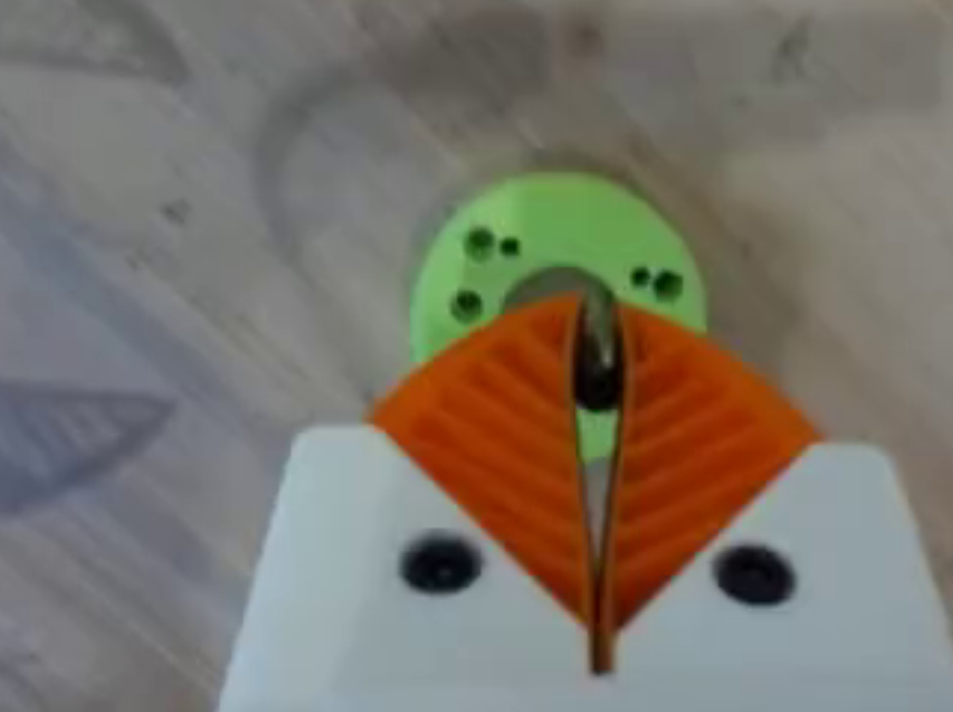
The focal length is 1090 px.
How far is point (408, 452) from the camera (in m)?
0.156
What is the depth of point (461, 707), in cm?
11.2
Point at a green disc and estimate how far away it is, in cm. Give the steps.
Location: (556, 223)
Opposite edges: (420, 274), (686, 244)
Apparent size = sqrt((686 - 420)^2 + (274 - 244)^2) = 268 px
True size: about 7.8 cm
Distance = focal length * true size / apparent size = 1090 * 7.8 / 268 = 31.7 cm
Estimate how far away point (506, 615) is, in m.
0.130
